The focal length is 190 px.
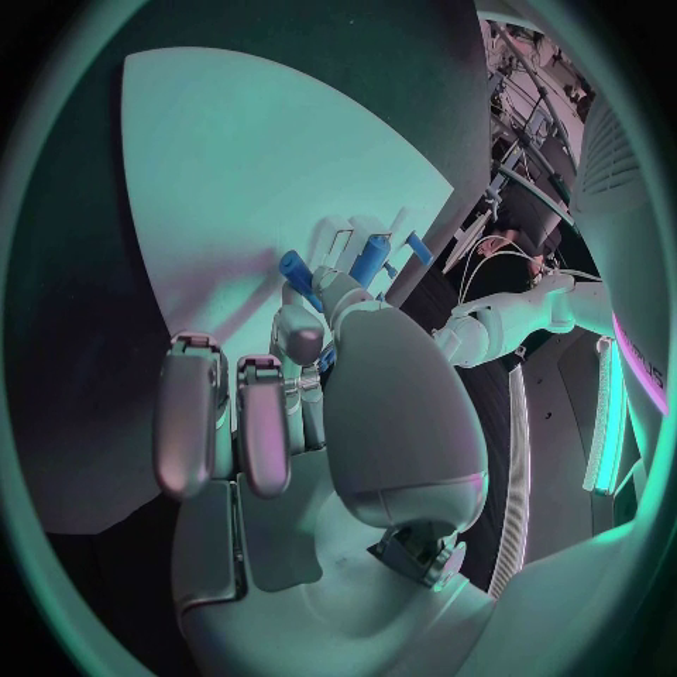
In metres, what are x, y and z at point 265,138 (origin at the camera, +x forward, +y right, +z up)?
(0.064, -0.030, 0.071)

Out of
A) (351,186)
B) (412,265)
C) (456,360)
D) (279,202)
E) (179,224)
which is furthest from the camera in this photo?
(412,265)

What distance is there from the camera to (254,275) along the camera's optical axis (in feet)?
0.386

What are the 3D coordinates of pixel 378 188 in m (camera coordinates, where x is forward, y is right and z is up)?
(0.141, 0.039, 0.103)

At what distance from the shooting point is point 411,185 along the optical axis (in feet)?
0.559

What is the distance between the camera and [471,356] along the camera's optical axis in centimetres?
32.6

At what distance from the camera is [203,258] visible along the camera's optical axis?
0.082m

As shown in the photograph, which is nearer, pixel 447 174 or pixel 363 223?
pixel 363 223

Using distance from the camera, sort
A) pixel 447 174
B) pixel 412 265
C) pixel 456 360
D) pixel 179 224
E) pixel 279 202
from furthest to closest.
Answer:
pixel 412 265 → pixel 456 360 → pixel 447 174 → pixel 279 202 → pixel 179 224

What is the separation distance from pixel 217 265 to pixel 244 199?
0.033m

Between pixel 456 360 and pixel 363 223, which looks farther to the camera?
pixel 456 360

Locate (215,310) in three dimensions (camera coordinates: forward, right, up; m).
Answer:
(0.110, -0.077, 0.014)

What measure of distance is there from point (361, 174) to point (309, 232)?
0.052 metres

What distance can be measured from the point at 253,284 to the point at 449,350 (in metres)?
0.362

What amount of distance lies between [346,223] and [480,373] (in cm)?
234.5

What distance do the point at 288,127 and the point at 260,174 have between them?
0.074 ft

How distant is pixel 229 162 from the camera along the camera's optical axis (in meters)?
0.061

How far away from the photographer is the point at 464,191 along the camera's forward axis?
0.315m

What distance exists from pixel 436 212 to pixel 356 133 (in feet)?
0.894

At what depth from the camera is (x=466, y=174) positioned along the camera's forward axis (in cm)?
25.5

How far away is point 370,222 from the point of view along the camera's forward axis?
158mm

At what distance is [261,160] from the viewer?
0.070m

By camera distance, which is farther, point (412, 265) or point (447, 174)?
point (412, 265)
